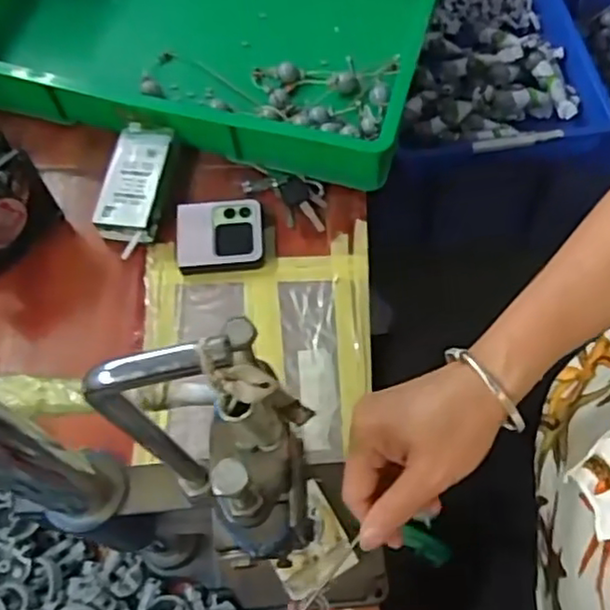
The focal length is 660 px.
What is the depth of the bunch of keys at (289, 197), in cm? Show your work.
Edge pixels: (242, 191), (327, 205)
True span across the line of sight: about 9.2 cm
Span in pixels = sqrt((327 - 242)^2 + (205 - 191)^2) = 86 px
Depth = focal length * true span / span in pixels = 660 * 9.2 / 86 = 70.6 cm
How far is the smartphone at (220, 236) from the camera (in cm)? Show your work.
Edge pixels: (176, 236), (264, 236)
True span across the line of sight: about 9.1 cm
Span in pixels = 264 - 176 = 88 px
Depth = focal length * true span / span in pixels = 660 * 9.1 / 88 = 68.2 cm
